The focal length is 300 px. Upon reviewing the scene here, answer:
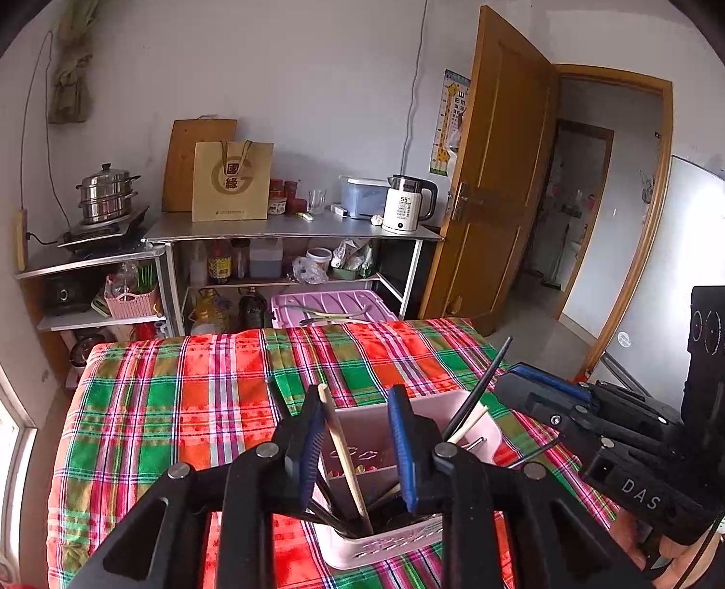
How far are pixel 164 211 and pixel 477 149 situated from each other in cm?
145.1

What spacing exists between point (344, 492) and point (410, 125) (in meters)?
1.684

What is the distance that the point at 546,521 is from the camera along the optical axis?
0.044 meters

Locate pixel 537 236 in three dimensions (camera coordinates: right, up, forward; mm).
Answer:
(2102, 732, 3083)

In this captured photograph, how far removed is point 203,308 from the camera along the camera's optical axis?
1.281 meters

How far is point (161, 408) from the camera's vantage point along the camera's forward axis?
308 millimetres

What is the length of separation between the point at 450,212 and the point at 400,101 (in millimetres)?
705

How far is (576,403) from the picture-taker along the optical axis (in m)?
0.110

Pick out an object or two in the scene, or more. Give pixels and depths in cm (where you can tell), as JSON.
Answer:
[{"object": "pink utensil holder", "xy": [363, 549], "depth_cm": 16.7}, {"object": "wooden chopstick", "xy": [344, 457]}]

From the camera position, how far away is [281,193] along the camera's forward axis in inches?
51.00

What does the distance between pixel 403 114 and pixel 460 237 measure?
2.465 ft

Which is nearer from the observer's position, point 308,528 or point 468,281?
point 308,528

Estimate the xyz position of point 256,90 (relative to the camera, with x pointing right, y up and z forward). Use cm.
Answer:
(-48.2, 96.3, 107.8)

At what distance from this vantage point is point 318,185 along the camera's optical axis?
1.423 m

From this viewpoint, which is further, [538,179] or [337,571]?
[538,179]

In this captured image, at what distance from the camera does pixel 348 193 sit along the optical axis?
1348 millimetres

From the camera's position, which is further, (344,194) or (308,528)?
(344,194)

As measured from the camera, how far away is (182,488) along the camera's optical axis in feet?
0.178
